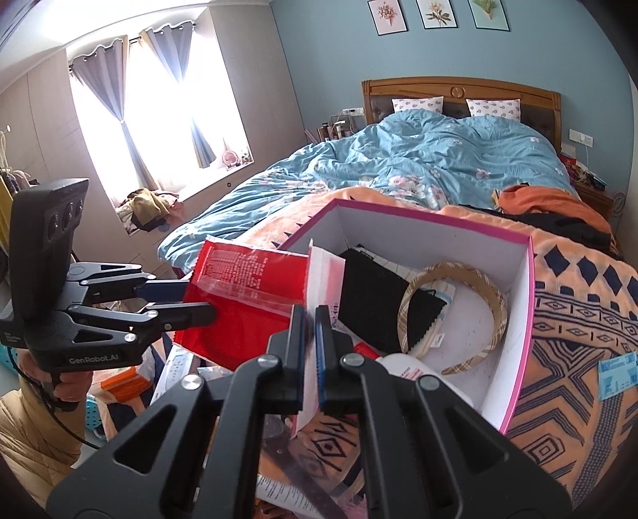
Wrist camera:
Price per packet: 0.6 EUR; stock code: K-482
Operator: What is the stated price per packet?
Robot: The stated price per packet is 0.6 EUR.
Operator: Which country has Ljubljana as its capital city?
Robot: Ljubljana is the capital city of Slovenia.
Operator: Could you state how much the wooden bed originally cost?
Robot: The original cost of the wooden bed cannot be determined from the photograph.
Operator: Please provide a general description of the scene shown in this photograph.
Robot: The photograph shows a bedroom with a wooden-framed bed, a bright window with grey curtains, and framed pictures on a blue wall. In the foreground, black gripper jaws are positioned near a red packet and an open container with several items inside. Blue bedding and a patterned orange blanket cover the bed.
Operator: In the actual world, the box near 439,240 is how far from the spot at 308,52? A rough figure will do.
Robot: 2754 mm
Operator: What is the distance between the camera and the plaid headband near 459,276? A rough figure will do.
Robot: 290 mm
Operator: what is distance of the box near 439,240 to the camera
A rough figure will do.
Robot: 293 mm
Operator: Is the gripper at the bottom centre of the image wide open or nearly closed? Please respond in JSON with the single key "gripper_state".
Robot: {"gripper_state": "nearly closed"}
